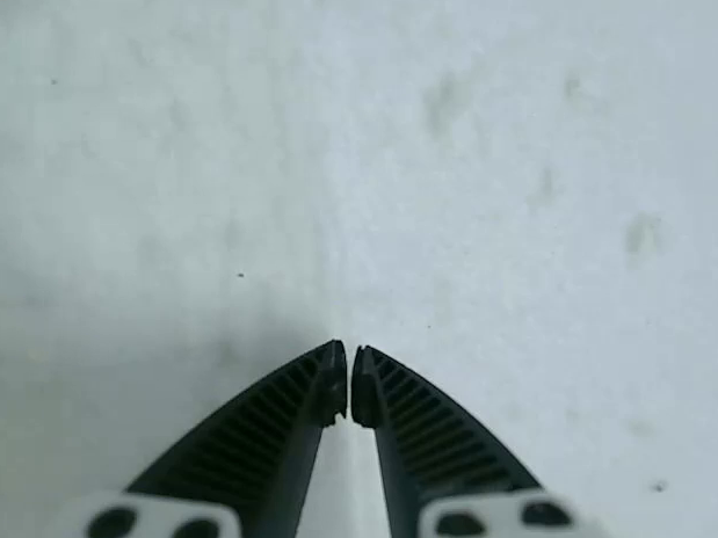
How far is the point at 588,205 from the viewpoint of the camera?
0.163 m

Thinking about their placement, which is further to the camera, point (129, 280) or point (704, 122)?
point (704, 122)

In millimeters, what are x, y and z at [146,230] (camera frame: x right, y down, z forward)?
(-52, -9, 129)

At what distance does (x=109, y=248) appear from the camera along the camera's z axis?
0.127 m

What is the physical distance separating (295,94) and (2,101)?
0.068 m

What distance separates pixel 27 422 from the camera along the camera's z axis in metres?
0.120

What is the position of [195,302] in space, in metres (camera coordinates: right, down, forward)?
(-0.041, 0.008, 0.131)

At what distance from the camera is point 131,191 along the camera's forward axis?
12.9cm

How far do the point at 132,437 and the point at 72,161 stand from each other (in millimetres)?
67

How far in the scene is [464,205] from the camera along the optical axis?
0.152 metres

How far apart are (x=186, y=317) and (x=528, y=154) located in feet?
0.357

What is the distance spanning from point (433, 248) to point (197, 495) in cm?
9.1

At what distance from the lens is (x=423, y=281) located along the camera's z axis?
0.483 feet

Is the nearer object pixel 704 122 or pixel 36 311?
pixel 36 311

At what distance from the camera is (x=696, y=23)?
0.588 feet

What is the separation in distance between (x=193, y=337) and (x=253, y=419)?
0.039m

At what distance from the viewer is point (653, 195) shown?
0.169 m

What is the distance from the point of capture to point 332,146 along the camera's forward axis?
14.3 cm

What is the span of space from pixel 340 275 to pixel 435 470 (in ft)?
0.212

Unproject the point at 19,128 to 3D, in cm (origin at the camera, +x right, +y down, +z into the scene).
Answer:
(-7.9, -3.3, 12.4)

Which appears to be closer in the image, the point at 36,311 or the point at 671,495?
the point at 36,311
